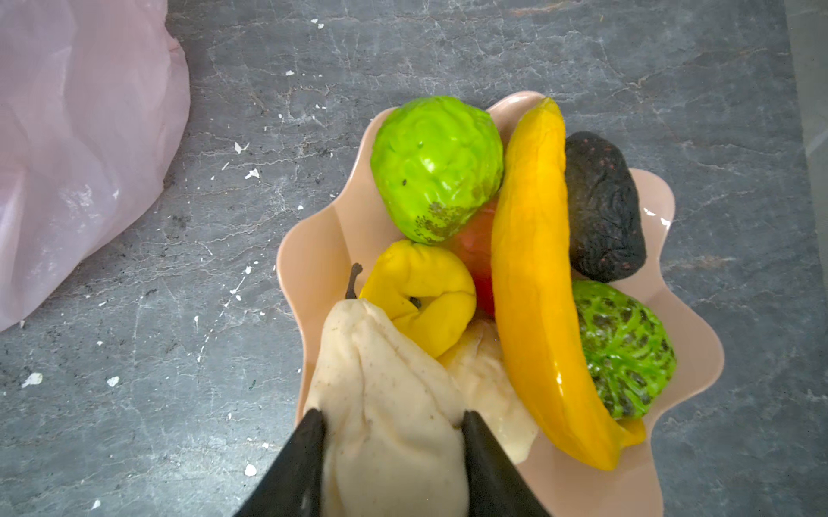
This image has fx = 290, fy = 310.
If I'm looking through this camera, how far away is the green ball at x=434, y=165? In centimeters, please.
13.7 centimeters
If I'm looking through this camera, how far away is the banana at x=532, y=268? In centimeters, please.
13.2 centimeters
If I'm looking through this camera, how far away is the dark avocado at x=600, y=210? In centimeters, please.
15.9 centimeters
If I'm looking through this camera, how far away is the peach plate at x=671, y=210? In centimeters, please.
18.1 centimeters
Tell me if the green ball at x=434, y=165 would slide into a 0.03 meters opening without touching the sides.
no
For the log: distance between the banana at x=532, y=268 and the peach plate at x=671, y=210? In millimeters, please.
124 millimeters
